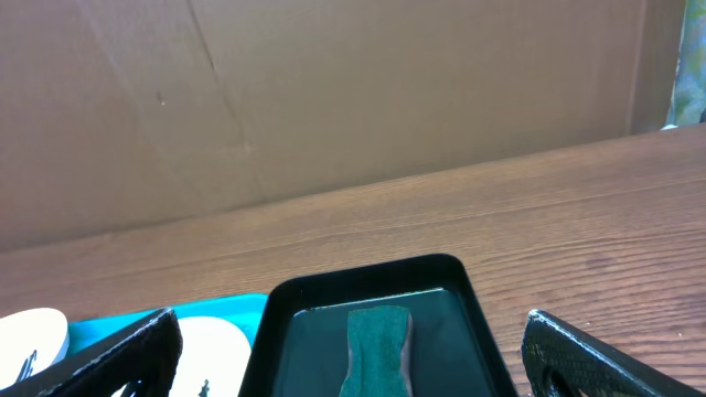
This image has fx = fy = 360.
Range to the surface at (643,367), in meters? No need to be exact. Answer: Its depth is about 0.06 meters.
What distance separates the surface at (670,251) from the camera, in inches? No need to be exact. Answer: Estimated at 13 inches.
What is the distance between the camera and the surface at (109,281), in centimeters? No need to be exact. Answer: Estimated at 53 centimeters.
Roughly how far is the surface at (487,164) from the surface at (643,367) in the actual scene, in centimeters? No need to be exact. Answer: Approximately 57 centimeters.
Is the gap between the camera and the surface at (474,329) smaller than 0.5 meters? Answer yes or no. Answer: Yes
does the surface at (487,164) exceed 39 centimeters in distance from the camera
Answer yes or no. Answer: Yes
